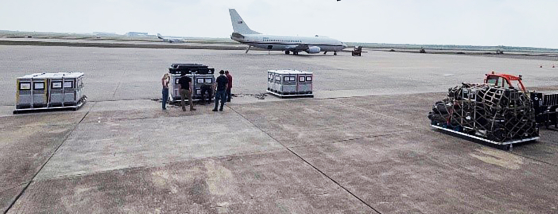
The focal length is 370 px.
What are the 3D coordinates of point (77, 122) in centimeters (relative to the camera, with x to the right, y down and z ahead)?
(-615, 49, 1123)

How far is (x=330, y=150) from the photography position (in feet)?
28.5

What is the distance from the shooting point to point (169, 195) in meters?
5.94

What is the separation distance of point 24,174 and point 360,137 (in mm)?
7577

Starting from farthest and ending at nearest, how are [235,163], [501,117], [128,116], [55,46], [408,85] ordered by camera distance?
[55,46] → [408,85] → [128,116] → [501,117] → [235,163]

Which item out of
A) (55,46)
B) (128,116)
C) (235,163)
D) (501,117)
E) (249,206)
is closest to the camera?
(249,206)

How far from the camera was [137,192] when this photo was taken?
604 cm

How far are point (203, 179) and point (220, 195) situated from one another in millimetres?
791

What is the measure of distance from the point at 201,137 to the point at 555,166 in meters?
8.14

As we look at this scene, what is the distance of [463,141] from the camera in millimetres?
9758

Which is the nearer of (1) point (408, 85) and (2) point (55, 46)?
(1) point (408, 85)

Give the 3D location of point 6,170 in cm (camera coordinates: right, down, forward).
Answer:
(-515, 119, 696)

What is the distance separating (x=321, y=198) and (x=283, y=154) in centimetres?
246

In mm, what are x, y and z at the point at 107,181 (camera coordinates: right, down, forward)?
(-3012, 1319, 6469)

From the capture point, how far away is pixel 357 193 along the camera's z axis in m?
6.14

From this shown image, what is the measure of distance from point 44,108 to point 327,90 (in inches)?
503

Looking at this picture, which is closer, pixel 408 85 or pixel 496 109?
pixel 496 109

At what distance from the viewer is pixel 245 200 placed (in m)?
5.79

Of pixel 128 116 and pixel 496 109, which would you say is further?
pixel 128 116

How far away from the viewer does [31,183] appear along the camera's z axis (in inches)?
249

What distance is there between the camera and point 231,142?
364 inches

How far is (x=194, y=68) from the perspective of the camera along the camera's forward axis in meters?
15.5

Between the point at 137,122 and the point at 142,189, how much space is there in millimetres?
5642
